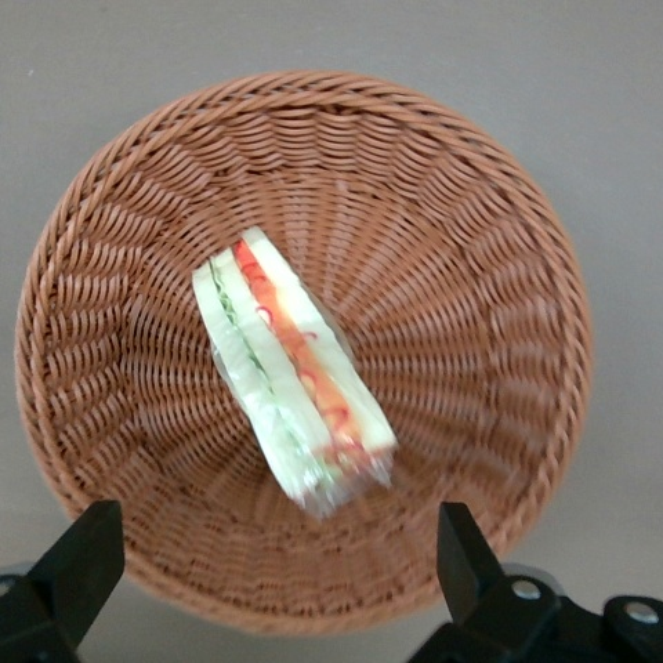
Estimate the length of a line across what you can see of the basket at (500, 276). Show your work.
Physical size: about 29.2 cm
Edges: (67, 513), (535, 187)
Size in pixels = sqrt((535 - 67)^2 + (513 - 187)^2) = 570 px
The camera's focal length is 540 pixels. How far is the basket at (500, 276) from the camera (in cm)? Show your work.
Depth = focal length * physical size / size in pixels = 540 * 29.2 / 570 = 27.7 cm
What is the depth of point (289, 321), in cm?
24.2
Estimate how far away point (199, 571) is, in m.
0.299
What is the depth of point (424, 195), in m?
0.294
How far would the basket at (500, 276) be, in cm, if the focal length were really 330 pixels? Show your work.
Depth = focal length * physical size / size in pixels = 330 * 29.2 / 570 = 16.9 cm
